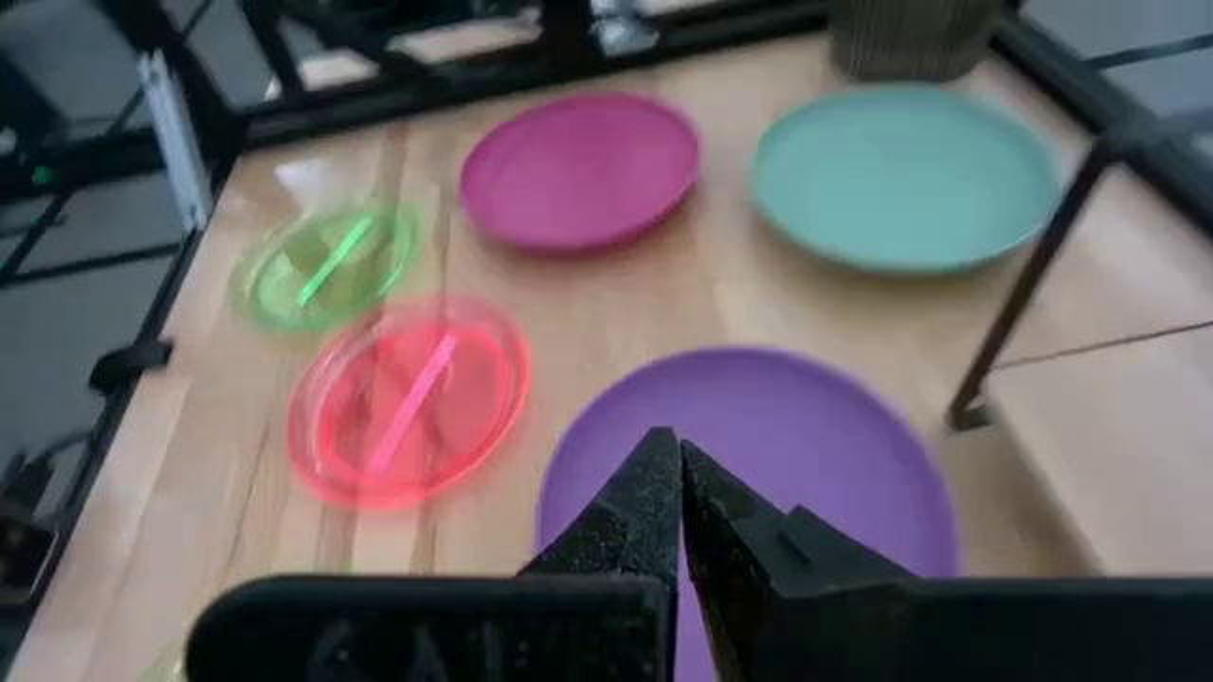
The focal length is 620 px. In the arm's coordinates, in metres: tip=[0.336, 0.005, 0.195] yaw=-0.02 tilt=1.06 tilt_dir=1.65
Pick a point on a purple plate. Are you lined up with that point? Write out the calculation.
Purple plate: at (760, 455)
Where the gripper would land if lowered vertically: below the picture
Gap right in the picture ≈ 0.036 m
Gap up in the picture ≈ 0.112 m
Picture right, in the arm's axes = (cos(yaw), sin(yaw)) = (cos(-0.02), sin(-0.02)) = (1.000, -0.020)
Picture up, in the arm's axes = (-sin(yaw), cos(yaw)) = (0.020, 1.000)
Move = gap right × picture right + gap up × picture up = 0.036 × (1.000, -0.020) + 0.112 × (0.020, 1.000) = (0.038, 0.111) m
New position = tip + move = (0.336, 0.005) + (0.038, 0.111) = (0.374, 0.116) m
Length of the move = √(0.038² + 0.111²) = 0.117 m
Lined up (within 0.02 m)? 0.117 ≥ 0.02, so no
